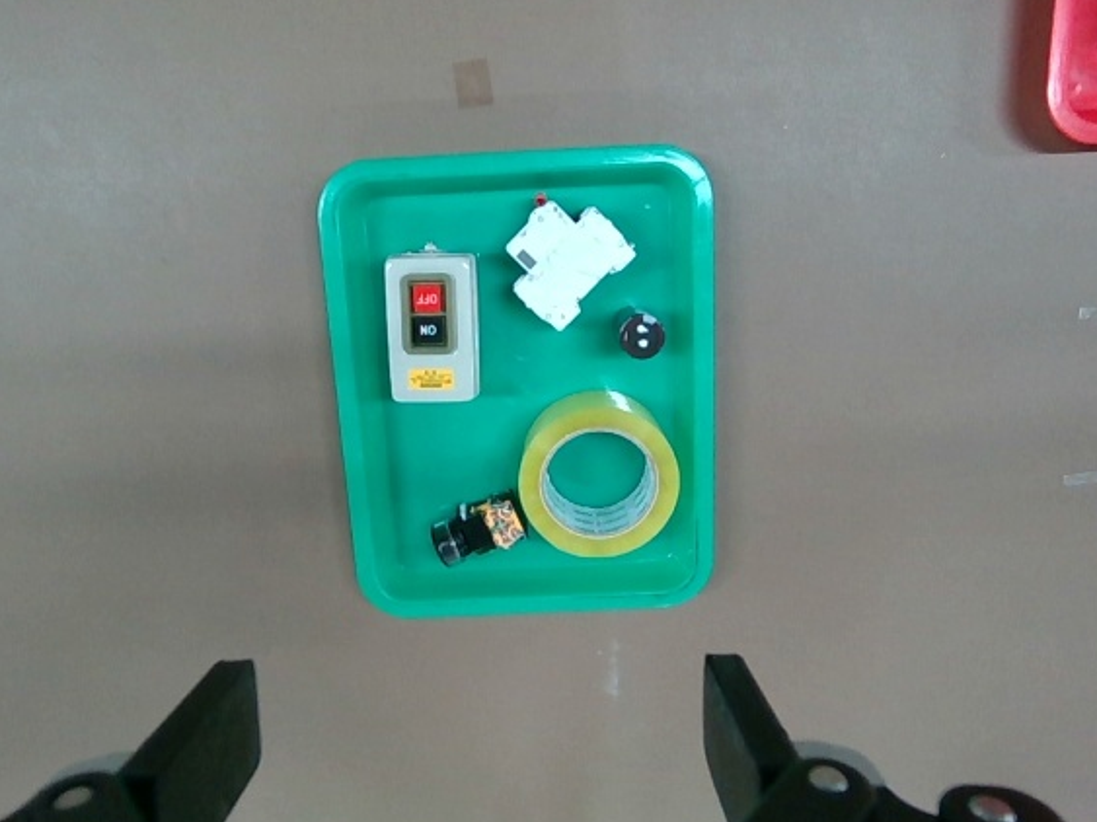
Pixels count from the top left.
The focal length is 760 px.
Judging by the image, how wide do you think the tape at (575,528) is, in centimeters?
11 cm
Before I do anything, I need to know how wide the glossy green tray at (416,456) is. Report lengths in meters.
0.26 m
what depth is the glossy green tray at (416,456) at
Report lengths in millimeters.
565 mm
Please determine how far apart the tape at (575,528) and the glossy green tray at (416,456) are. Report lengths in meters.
0.13 m
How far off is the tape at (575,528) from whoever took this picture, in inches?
21 in
